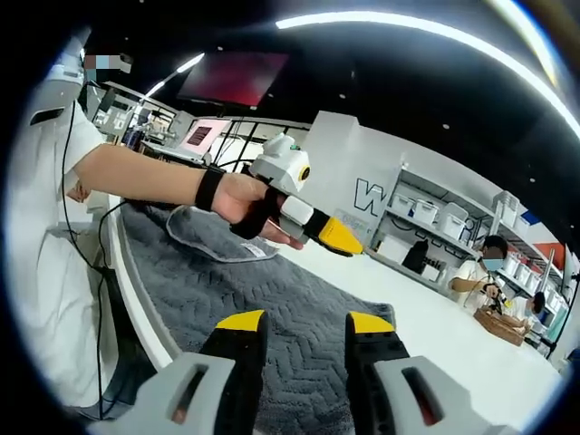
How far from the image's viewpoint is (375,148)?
273.0 centimetres

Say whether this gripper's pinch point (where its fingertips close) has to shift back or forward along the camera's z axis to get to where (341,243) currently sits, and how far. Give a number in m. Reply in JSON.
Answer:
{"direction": "forward", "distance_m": 0.071}

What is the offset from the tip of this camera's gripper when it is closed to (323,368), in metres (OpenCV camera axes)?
(0.010, 0.081, 0.019)

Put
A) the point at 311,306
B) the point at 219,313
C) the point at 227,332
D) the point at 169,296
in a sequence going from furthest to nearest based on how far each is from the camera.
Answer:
the point at 311,306
the point at 219,313
the point at 169,296
the point at 227,332

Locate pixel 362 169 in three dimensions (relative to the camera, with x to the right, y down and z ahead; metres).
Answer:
(0.977, -0.914, 2.802)

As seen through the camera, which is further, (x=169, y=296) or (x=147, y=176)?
(x=147, y=176)

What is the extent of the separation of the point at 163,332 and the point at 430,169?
10.642 feet

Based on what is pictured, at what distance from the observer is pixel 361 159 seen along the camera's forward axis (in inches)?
110.78

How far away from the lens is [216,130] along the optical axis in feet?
2.499

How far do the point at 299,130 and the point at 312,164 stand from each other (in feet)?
4.991

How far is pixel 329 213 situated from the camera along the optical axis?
2882 millimetres

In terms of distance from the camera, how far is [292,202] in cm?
20.8

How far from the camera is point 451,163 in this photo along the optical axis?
7.264ft

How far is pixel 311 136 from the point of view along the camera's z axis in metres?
2.987

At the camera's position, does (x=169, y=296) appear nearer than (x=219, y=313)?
Yes

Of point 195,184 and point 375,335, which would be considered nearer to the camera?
point 375,335

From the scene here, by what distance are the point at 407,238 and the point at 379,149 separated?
145.3 centimetres

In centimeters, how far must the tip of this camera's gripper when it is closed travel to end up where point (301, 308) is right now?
13.7

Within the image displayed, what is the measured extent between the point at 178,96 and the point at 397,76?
7.448ft

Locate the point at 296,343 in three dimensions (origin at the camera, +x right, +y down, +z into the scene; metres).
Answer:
(-0.004, 0.121, 0.173)

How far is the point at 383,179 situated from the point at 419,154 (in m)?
0.773

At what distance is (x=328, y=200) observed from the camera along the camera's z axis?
9.455 ft

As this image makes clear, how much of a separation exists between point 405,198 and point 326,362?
239.2 centimetres

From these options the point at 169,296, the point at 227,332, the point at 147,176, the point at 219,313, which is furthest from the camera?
the point at 147,176

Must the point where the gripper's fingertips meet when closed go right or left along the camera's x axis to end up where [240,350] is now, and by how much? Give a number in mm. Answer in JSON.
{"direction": "left", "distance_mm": 36}

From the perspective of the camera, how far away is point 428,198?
2.321 meters

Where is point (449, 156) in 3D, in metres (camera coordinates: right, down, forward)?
(2.394, -1.138, 2.220)
